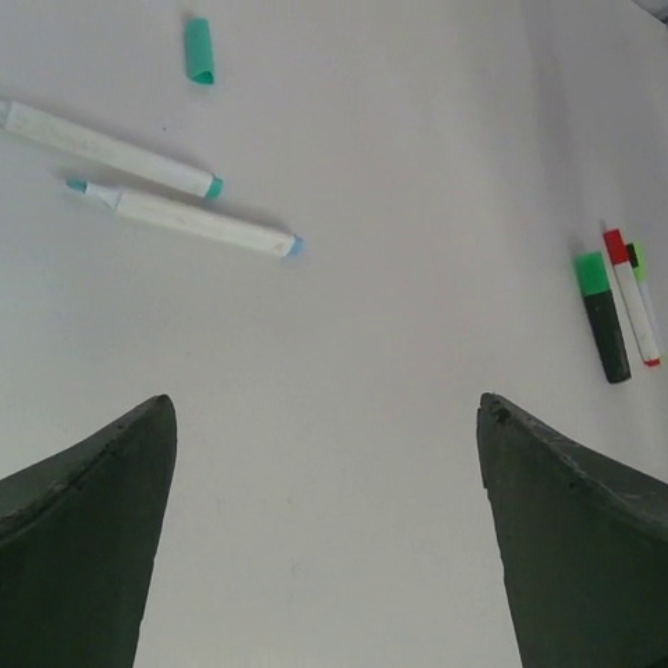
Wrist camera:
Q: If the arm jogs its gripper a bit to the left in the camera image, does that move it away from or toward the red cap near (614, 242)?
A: Away from.
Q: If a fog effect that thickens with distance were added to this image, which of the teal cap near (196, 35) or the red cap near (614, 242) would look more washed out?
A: The red cap.
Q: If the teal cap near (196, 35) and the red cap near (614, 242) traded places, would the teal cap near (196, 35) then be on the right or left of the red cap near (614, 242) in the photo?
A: Right.
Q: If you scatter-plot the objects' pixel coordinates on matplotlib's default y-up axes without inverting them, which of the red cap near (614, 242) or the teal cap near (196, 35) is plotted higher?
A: The red cap.
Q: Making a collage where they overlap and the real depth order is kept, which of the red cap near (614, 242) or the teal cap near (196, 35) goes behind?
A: The red cap.
